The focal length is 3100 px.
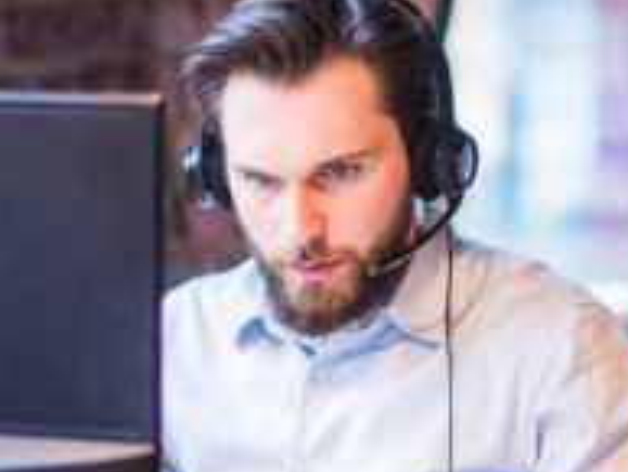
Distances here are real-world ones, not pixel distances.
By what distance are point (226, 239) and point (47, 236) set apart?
1.99 m

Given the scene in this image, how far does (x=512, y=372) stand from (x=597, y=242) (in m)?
2.49

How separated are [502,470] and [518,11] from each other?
8.00 ft

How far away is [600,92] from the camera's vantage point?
17.0 ft

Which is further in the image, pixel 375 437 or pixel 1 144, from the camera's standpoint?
pixel 375 437

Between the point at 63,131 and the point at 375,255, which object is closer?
the point at 63,131

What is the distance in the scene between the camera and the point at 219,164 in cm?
277

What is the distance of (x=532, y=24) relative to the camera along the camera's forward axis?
5.07 metres

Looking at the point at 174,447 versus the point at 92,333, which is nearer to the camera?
the point at 92,333

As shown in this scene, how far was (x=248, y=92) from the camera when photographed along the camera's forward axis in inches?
107

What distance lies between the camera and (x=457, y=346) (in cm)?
273

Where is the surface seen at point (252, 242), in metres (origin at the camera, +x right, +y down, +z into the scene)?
(-0.06, 0.01, 2.77)

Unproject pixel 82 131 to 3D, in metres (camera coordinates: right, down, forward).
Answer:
(-0.14, -0.06, 1.91)

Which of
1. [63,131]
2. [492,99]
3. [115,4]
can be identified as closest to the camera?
[63,131]

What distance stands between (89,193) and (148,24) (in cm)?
193

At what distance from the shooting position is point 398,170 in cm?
273

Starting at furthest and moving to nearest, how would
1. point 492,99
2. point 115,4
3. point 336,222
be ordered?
point 492,99 > point 115,4 > point 336,222

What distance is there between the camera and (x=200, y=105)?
2.79 meters

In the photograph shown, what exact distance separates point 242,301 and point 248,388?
0.09m

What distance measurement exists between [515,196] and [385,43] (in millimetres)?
2315

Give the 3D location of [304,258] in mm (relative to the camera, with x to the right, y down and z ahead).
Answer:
(-8, 20, 2700)

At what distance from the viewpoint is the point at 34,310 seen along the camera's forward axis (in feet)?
6.34

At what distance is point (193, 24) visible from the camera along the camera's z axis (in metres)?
3.88
